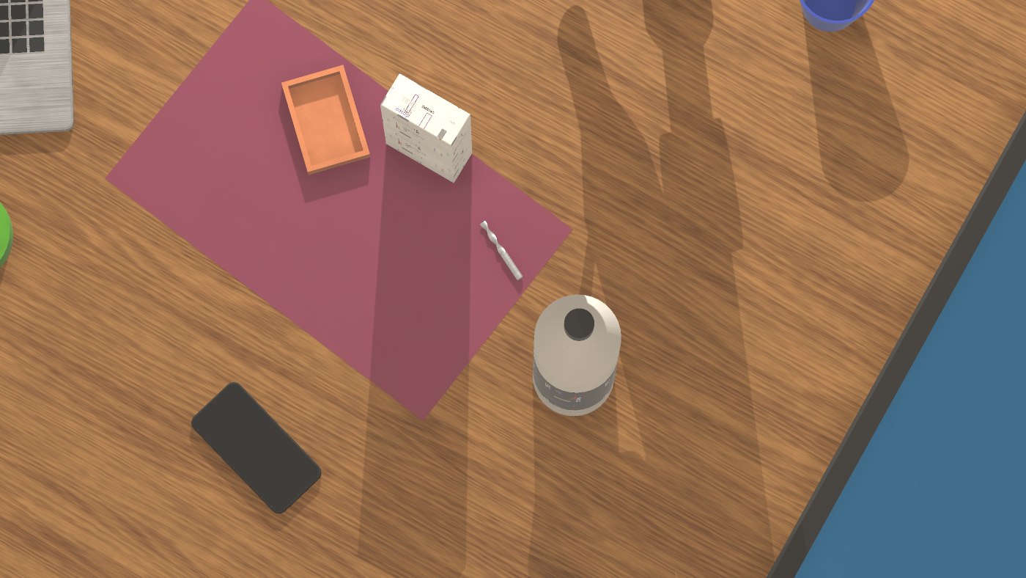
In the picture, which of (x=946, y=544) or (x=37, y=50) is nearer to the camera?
(x=37, y=50)

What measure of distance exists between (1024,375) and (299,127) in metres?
1.201

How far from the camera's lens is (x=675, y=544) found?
365.9cm

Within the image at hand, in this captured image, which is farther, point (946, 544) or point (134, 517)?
point (946, 544)

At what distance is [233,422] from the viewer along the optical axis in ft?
12.058

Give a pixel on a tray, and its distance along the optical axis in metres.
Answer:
[325,119], 3.744 metres

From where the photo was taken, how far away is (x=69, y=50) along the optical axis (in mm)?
3751

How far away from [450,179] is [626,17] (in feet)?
0.876

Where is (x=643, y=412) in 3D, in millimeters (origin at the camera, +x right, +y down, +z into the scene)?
(140, 133, 3686)

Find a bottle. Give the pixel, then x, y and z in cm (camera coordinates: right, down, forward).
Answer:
(575,354), at (6.3, 6.5, 342.5)

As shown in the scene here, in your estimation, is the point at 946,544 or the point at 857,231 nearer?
the point at 857,231

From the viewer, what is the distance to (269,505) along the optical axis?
3659 millimetres

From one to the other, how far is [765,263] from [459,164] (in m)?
0.349

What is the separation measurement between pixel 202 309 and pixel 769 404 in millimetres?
620

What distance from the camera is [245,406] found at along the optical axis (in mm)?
3679

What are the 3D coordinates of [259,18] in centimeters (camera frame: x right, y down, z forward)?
(-27.8, -29.7, 376.9)

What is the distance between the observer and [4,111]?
373.7cm

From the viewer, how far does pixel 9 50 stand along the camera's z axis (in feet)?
12.298

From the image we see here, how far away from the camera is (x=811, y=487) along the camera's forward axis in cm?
367.1
